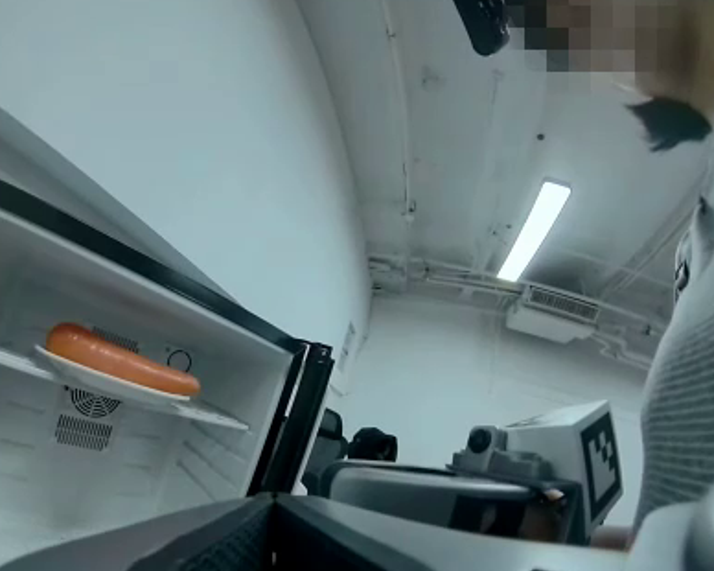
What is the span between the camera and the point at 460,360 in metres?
3.770

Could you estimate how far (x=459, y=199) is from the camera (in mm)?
2855

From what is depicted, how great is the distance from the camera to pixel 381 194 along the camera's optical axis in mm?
2884

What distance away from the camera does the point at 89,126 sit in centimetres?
47.0

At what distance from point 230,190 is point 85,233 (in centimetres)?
95.5

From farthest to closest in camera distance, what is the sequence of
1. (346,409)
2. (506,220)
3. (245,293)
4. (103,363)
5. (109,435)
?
1. (346,409)
2. (506,220)
3. (245,293)
4. (109,435)
5. (103,363)

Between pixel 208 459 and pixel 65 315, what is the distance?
33.0 cm

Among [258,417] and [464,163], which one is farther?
[464,163]

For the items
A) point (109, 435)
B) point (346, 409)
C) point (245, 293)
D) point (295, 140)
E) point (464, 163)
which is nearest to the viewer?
point (109, 435)

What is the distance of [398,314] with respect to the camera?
13.663 ft

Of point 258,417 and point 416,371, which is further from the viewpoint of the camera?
point 416,371

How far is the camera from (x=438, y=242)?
11.113 feet

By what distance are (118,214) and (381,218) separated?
2728 mm

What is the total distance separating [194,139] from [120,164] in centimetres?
30.5

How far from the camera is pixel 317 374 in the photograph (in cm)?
36.8

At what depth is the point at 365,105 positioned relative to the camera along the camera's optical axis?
214.1 cm

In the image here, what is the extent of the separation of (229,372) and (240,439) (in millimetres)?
120

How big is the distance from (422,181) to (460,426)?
2832mm

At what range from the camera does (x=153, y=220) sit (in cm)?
69.9

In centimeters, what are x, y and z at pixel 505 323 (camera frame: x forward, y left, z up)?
(403.4, -214.5, -45.6)

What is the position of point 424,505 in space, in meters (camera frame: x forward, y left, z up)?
(0.104, -0.037, -0.095)

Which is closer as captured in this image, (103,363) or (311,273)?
(103,363)

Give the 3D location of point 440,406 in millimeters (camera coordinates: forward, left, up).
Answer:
(3447, -1141, -1481)
